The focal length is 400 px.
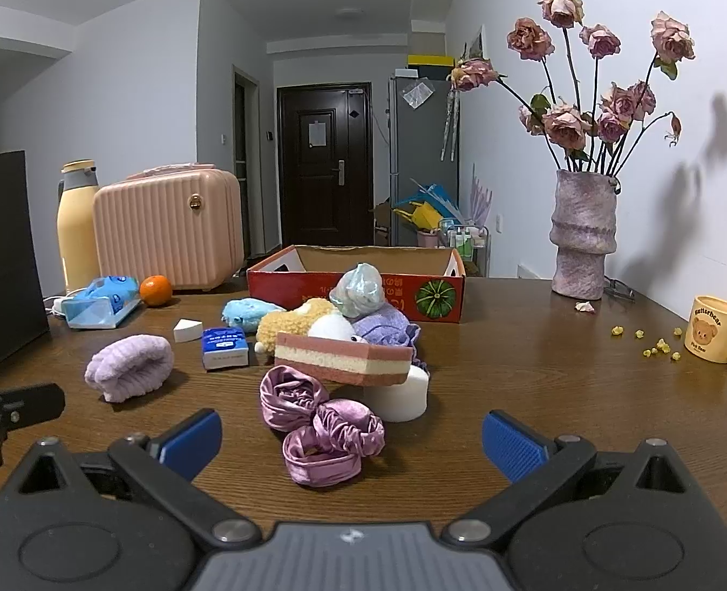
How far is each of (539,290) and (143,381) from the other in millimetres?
699

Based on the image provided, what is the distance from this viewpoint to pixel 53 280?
299.7cm

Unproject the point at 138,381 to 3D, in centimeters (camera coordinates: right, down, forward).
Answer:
(-24.0, 8.9, 37.4)

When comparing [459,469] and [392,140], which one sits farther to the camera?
[392,140]

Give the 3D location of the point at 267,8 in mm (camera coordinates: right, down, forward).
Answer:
(-905, -2829, 3124)

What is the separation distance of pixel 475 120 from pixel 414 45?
1.655 m

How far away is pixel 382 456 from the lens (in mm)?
303

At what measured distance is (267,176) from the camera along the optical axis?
14.685 feet

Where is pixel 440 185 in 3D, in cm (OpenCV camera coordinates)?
(57.2, -81.5, 287.5)

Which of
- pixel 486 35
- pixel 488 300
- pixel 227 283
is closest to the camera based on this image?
pixel 488 300

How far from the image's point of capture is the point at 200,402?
0.373 metres

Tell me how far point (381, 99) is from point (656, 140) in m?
4.462

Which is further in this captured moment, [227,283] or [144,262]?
[227,283]

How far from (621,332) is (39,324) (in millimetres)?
959

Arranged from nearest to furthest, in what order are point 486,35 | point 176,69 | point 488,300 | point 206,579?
point 206,579 → point 488,300 → point 486,35 → point 176,69

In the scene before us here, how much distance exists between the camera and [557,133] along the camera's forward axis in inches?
20.46

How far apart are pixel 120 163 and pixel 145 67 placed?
817 millimetres

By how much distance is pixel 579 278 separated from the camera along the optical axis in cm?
68.2

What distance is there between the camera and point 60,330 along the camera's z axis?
56.0cm

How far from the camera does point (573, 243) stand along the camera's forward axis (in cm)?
66.4

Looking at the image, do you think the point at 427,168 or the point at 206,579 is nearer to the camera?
the point at 206,579

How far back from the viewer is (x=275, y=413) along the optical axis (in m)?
0.304

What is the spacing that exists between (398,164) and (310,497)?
3.117m
